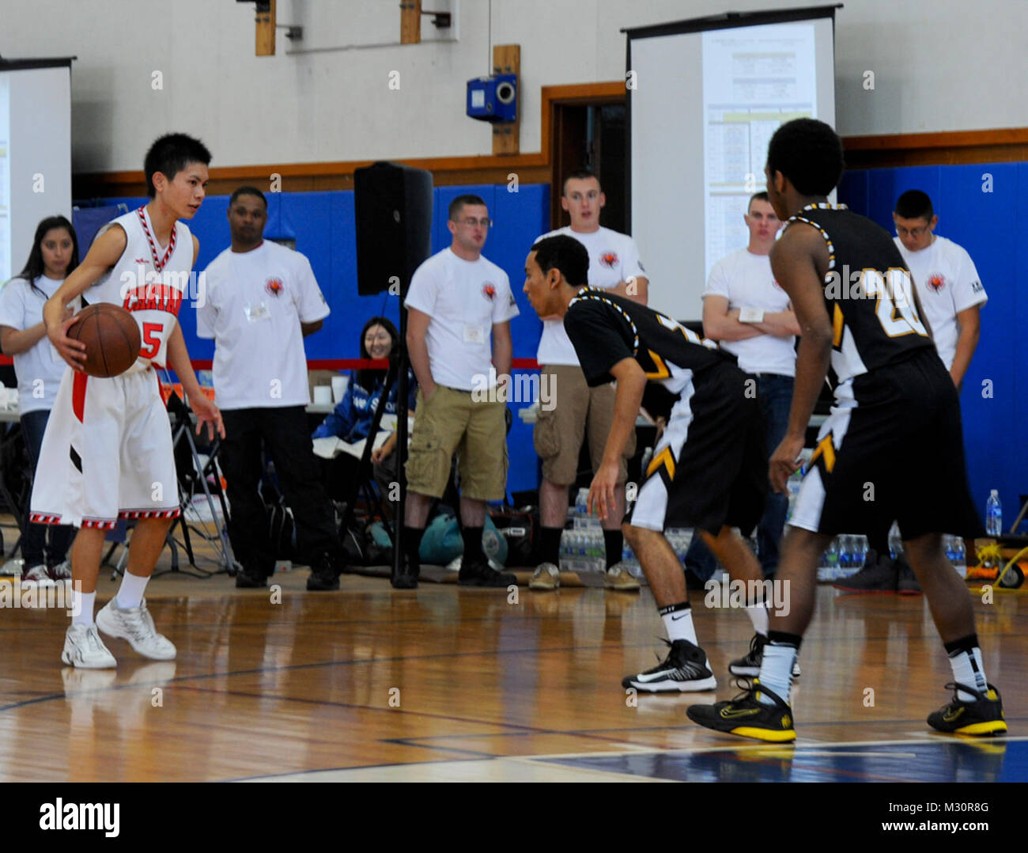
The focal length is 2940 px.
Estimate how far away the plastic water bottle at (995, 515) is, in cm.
1940.1
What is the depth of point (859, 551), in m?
17.937
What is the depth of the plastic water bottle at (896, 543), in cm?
1694.0
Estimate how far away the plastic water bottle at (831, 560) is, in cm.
1790.7
